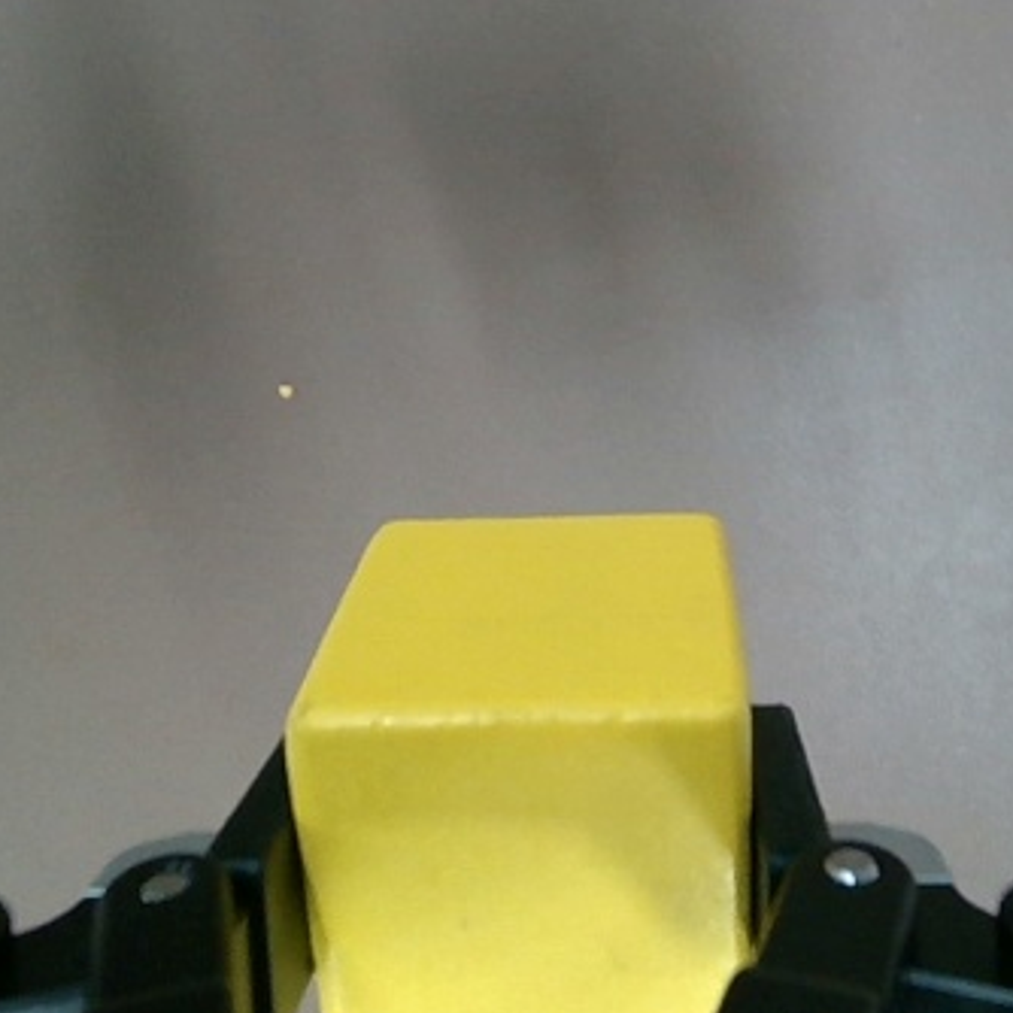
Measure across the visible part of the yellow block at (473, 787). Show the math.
Real size ≈ 4.9 cm
Edge pixels: (292, 787), (747, 787)
Apparent size = 747 - 292 = 455 px
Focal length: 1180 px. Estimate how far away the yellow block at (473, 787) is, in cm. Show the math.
Distance = focal length · real size / apparent size = 1180 · 4.9 / 455 = 12.7 cm
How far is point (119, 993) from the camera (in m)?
0.093
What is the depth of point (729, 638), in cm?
13.7
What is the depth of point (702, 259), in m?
0.378
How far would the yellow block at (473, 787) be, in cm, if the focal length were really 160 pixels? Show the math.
Distance = focal length · real size / apparent size = 160 · 4.9 / 455 = 1.7 cm
